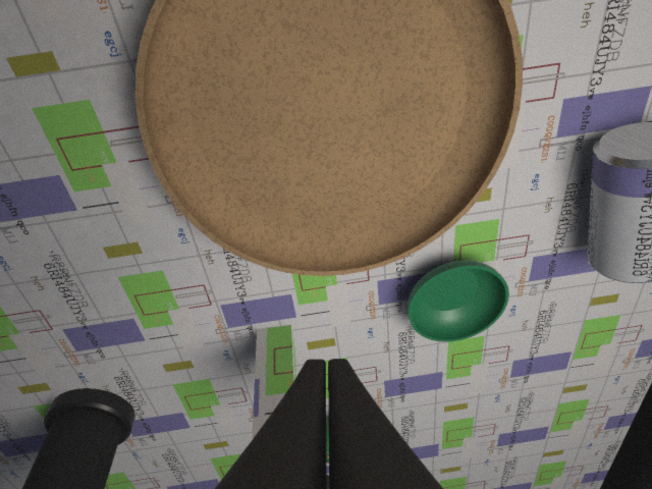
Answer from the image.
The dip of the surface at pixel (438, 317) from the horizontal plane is 31°.
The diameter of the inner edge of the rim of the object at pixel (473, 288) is 9.1 centimetres.
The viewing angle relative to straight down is 35°.
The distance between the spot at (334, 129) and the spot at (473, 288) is 22.0 centimetres.
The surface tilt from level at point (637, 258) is 28°.
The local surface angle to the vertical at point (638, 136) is 0°.
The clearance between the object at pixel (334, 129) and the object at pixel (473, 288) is 3.7 centimetres.
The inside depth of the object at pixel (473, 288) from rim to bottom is 2.3 centimetres.
